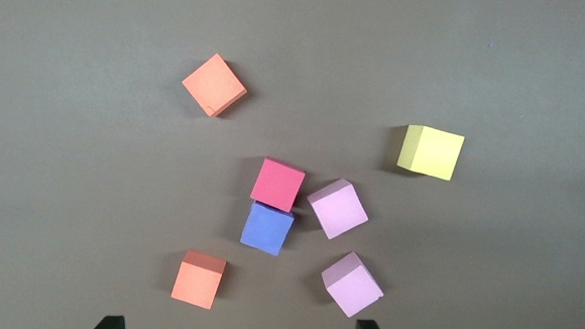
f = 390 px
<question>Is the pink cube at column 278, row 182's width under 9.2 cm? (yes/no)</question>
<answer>yes</answer>
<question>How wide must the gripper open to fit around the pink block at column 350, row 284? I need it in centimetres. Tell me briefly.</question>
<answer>Close to 6.4 cm.</answer>
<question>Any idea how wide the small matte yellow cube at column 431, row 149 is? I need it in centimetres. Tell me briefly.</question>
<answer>Something like 7.3 cm.</answer>
